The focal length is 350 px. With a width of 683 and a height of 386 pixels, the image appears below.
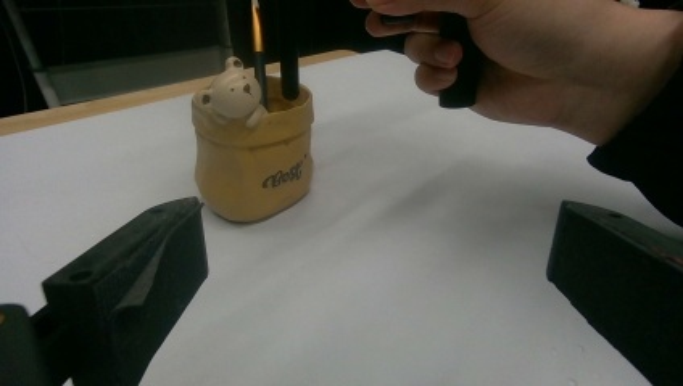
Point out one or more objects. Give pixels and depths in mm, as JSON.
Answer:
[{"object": "holder", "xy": [252, 161], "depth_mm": 213}, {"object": "thin wooden-tipped stick", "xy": [260, 39], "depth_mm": 250}]

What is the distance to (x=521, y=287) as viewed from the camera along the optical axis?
215mm

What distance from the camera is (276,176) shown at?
22.8 centimetres

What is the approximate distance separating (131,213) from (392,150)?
0.227m

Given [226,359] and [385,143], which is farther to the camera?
[385,143]

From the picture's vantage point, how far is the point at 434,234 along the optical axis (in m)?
0.249

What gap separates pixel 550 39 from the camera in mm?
168

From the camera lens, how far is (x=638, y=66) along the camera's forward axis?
0.565ft

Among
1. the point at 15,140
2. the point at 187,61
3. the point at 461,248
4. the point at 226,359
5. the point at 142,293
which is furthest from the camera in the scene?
the point at 187,61

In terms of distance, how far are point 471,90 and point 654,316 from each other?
180mm

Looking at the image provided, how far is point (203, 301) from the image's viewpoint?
7.47 inches

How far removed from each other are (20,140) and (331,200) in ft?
0.932

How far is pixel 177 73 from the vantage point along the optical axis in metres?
1.662

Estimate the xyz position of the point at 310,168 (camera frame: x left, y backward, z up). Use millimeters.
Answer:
(24, -260, 19)

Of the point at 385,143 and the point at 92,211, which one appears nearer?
the point at 92,211

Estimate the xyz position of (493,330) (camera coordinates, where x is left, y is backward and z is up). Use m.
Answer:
(-0.082, -0.189, -0.074)

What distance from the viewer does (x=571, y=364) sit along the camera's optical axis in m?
0.176

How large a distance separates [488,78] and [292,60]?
126 mm
